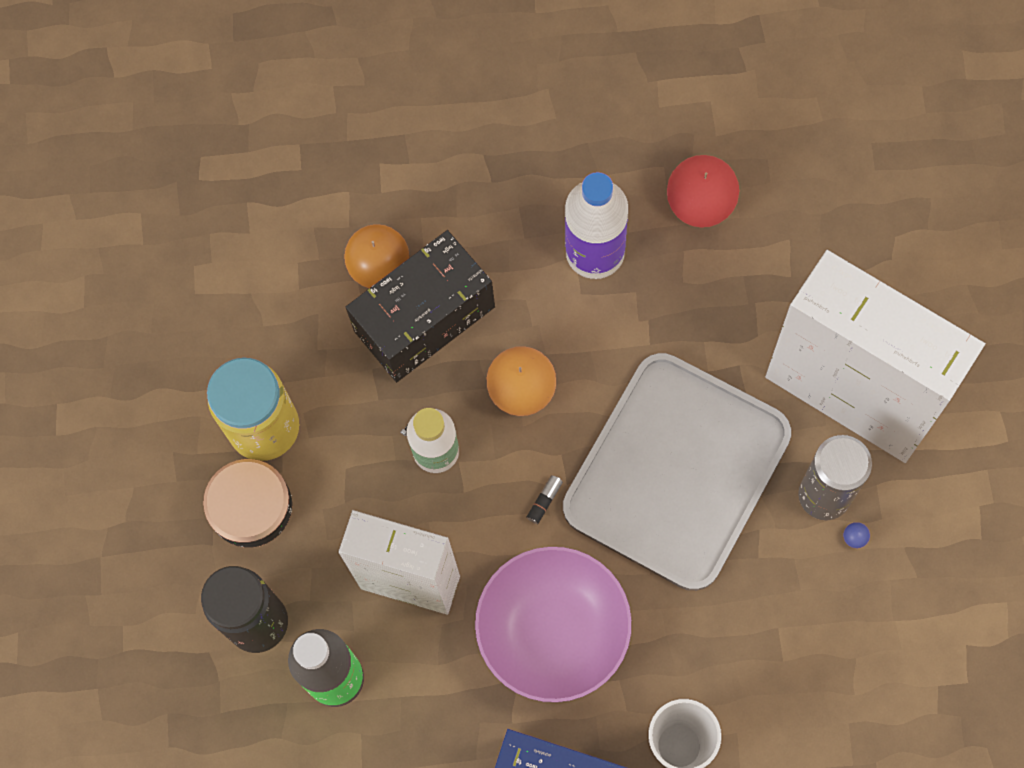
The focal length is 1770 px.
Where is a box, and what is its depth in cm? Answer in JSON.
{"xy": [421, 305], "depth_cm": 176.9}
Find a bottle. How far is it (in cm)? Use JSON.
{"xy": [433, 440], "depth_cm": 171.6}
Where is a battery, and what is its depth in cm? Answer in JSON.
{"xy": [544, 499], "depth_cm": 177.3}
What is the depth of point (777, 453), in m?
1.78
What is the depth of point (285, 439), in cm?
177.6
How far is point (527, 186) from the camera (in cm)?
189.0
